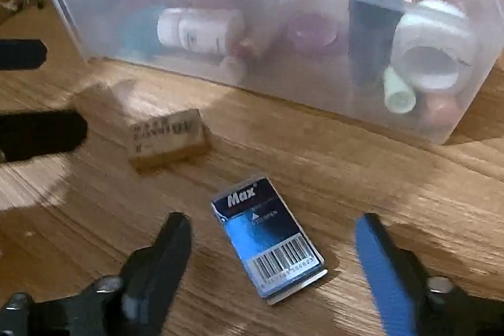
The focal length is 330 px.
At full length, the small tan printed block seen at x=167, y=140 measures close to 4.1 centimetres.
